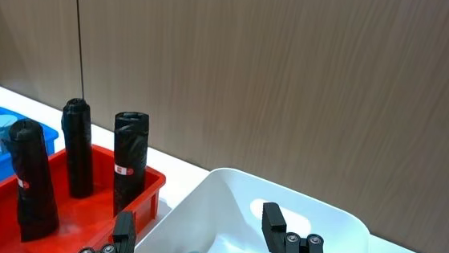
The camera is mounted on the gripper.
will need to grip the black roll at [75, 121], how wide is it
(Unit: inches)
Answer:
1.4
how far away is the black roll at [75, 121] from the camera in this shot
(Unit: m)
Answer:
0.449
